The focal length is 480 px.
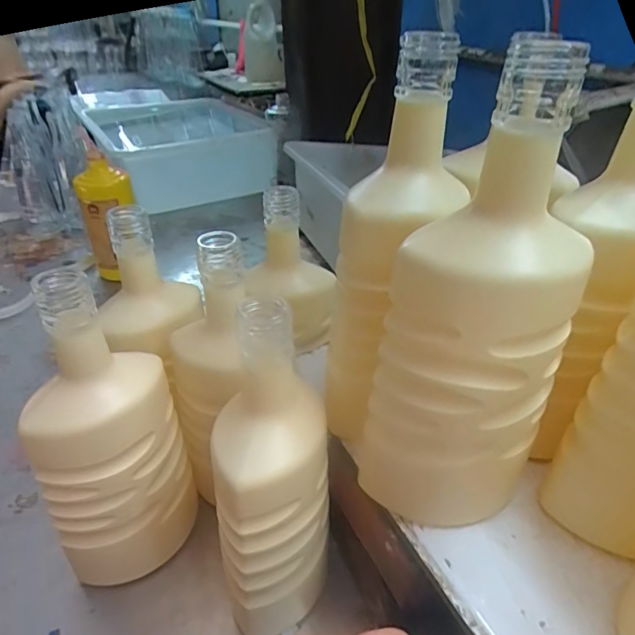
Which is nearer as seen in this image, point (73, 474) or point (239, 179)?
point (73, 474)

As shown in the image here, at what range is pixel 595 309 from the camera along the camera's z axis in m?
0.28

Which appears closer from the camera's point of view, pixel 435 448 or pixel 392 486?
pixel 435 448

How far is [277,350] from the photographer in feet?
0.85

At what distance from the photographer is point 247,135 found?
2.789 feet

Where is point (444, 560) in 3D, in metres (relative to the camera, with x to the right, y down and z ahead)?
(0.073, 0.140, 0.276)

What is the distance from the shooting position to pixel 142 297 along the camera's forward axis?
0.38 metres

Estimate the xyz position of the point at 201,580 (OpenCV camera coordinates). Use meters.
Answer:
(-0.095, 0.215, 0.392)

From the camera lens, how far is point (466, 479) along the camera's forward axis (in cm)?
26.7

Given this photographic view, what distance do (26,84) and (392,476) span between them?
32.67 inches

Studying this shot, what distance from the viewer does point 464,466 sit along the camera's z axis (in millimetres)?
262

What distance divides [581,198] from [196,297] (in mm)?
301

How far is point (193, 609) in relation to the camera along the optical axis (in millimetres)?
373

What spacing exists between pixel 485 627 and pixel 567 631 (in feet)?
0.14

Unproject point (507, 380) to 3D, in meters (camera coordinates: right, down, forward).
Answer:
(0.093, 0.031, 0.233)

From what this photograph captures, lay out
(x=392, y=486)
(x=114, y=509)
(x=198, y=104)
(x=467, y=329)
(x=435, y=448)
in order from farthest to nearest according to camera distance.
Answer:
1. (x=198, y=104)
2. (x=114, y=509)
3. (x=392, y=486)
4. (x=435, y=448)
5. (x=467, y=329)

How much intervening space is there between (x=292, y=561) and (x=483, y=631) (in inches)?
4.81

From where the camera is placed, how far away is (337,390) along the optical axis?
0.34 meters

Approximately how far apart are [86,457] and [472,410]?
0.24m

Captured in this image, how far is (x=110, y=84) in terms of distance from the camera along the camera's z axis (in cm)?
75.2

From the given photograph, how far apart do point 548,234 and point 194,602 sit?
0.37 m

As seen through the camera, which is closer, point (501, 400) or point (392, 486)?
point (501, 400)

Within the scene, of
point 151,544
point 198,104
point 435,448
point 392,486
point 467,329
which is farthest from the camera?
point 198,104
